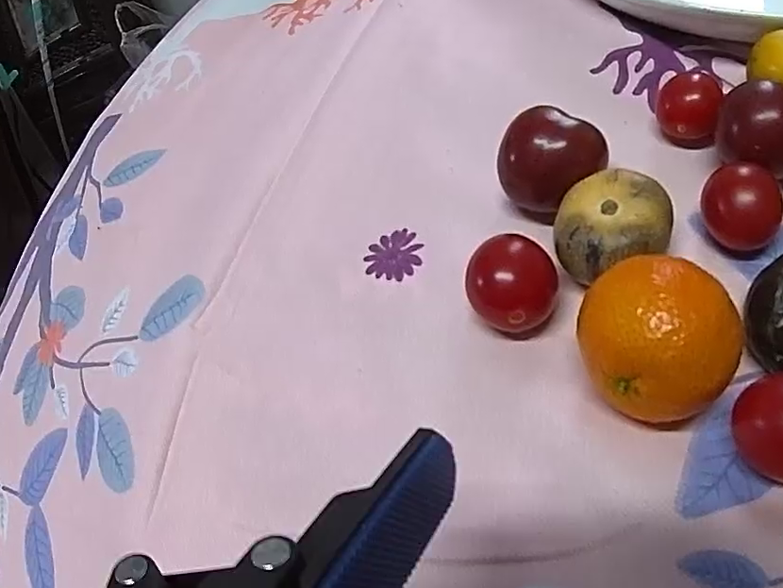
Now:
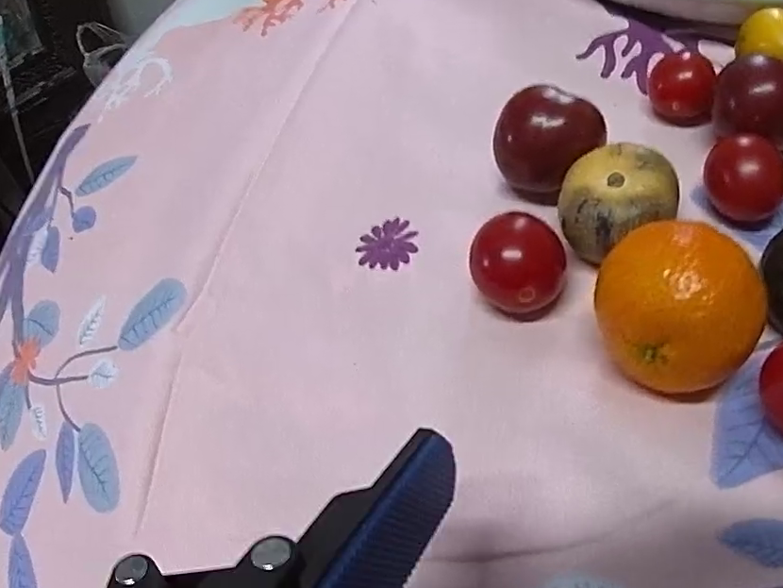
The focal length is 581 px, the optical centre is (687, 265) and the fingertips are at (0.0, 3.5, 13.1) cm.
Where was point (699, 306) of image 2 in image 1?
[669, 346]
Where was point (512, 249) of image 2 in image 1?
[505, 272]
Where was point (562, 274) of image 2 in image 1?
[554, 295]
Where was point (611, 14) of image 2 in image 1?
[627, 29]
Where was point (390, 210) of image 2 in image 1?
[398, 220]
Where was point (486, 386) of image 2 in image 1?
[479, 398]
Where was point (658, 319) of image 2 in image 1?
[630, 356]
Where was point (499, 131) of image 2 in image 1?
[503, 150]
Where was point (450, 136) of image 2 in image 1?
[462, 146]
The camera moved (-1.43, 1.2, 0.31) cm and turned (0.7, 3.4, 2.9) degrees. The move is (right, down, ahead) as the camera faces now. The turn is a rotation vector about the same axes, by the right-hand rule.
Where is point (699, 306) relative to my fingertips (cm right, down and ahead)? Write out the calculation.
Same point in image 1: (669, 346)
Lens distortion: small
Without the rotation = (669, 346) rotated by (-0.7, -3.4, -2.9) degrees = (639, 355)
Shift in x = 639 - 699 = -60 px
Pixels from centre = 639 - 687 = -48 px
Depth = (focal length × move right - pixels from centre × move ahead) / shift = (581 × (-1.43) - (-48) × 0.31) / (-60) = (-830.83 - (-14.88)) / (-60) = -815.95 / (-60) = 13.6 cm
Right of the camera = (x - centre x) × depth / focal length = (699 - 687) × 13.6 / 581 = 0.3 cm
Down from the camera = (y - centre y) × depth / focal length = (306 - 265) × 13.6 / 581 = 1.0 cm
Offset = (right, down, depth) - fingertips = (0.3, 1.0, 13.6) - (0.0, 3.5, 13.1) = (0.3, -2.5, 0.5) cm
Between the fingers? no
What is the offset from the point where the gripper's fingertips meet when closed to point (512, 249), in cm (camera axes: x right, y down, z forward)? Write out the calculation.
Same point in image 1: (505, 272)
Lens distortion: small
Without the rotation = (505, 272) rotated by (-0.7, -3.4, -2.9) degrees = (467, 290)
Shift in x = 467 - 512 = -45 px
Pixels from centre = 467 - 687 = -220 px
Depth = (focal length × move right - pixels from centre × move ahead) / shift = (581 × (-1.43) - (-220) × 0.31) / (-45) = (-830.83 - (-68.2)) / (-45) = -762.63 / (-45) = 16.9 cm
Right of the camera ≈ -5.3 cm
Down from the camera ≈ -0.5 cm
Offset = (right, down, depth) - fingertips = (-5.3, -0.5, 16.9) - (0.0, 3.5, 13.1) = (-5.3, -4.0, 3.8) cm
Between the fingers? no
